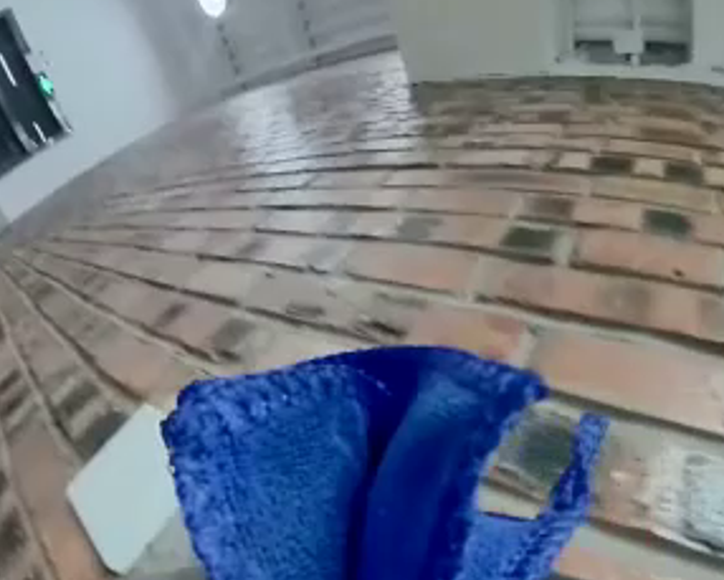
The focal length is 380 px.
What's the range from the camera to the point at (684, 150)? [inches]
Roughly 14.5 inches from the viewpoint.
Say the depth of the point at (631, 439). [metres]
0.146 metres from the camera.
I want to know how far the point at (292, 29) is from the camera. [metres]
Around 3.847 metres.
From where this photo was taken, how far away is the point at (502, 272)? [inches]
Looks like 10.8 inches.
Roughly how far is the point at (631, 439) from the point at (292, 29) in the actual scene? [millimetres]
Somewhere around 4782 millimetres.
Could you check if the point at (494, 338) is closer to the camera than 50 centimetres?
yes
